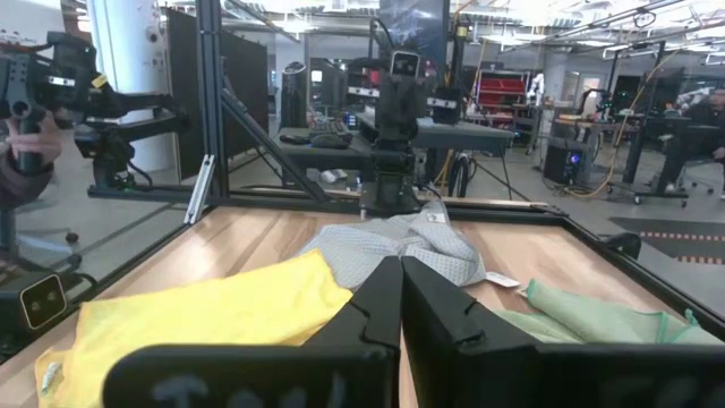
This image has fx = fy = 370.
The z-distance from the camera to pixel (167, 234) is 61.5cm.
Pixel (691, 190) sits 460.0cm from the camera.
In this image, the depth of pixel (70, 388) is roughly 30.1cm.
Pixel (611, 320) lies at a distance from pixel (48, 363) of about 56.8cm.
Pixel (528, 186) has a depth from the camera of 448.3cm.
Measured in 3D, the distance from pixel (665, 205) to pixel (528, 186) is 145.5cm.
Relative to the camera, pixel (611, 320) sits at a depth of 40.9cm.
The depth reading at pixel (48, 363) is 32.8cm.
